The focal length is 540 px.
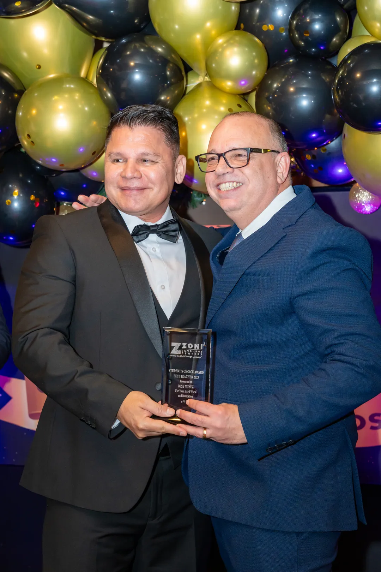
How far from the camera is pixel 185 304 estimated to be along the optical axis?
1.80 metres

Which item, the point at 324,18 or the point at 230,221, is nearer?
the point at 324,18

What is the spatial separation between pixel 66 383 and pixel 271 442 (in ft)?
2.05

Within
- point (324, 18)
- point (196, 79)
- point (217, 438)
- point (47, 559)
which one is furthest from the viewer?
point (196, 79)

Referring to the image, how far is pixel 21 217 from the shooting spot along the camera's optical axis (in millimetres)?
2543

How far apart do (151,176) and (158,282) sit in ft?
1.22

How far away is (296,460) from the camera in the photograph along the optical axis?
1.51 meters

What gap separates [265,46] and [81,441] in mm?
1774

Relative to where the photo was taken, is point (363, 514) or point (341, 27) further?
point (341, 27)

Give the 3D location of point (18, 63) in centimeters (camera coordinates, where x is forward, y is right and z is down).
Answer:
(251, -79, -103)

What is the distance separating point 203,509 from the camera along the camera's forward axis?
5.20 ft

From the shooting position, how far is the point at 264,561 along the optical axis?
1.50 meters

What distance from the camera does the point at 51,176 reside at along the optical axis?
8.86ft

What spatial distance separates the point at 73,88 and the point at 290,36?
0.94 meters

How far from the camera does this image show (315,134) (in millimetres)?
2219

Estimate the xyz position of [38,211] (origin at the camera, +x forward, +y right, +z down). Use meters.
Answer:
(2.59, -0.73, -0.36)

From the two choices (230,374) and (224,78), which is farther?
(224,78)

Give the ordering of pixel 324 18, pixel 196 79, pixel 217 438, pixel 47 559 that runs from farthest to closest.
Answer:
1. pixel 196 79
2. pixel 324 18
3. pixel 47 559
4. pixel 217 438

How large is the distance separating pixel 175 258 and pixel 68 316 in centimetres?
44

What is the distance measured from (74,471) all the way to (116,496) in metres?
0.15

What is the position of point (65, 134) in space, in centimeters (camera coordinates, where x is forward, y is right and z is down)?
(233, -54, -65)

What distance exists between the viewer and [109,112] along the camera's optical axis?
2.45m

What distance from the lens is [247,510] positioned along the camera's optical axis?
4.94ft
